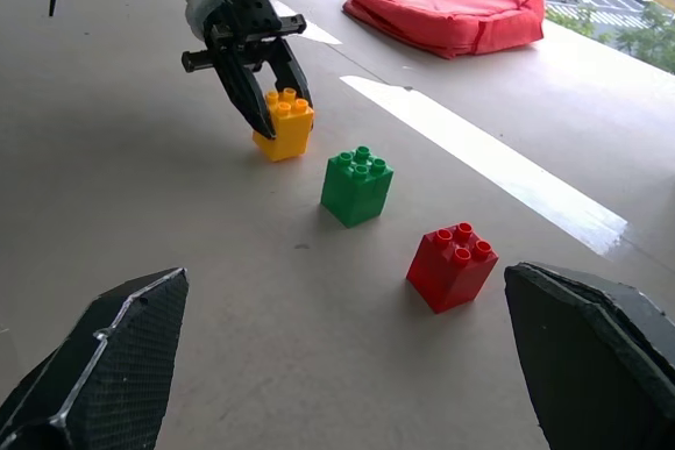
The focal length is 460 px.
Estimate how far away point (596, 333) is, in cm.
6.8
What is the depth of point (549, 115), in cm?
44.3
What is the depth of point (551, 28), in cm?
63.4
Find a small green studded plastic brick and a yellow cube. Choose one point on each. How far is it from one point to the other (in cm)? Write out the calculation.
Small green studded plastic brick: at (357, 177), depth ≈ 27.3 cm
Yellow cube: at (290, 113), depth ≈ 31.5 cm
Offset across the image ≈ 6.5 cm
Depth offset = 31.5 - 27.3 = 4.2 cm
Distance = √(offset across the image² + depth offset²) = √(6.5² + 4.2²) = 7.7 cm
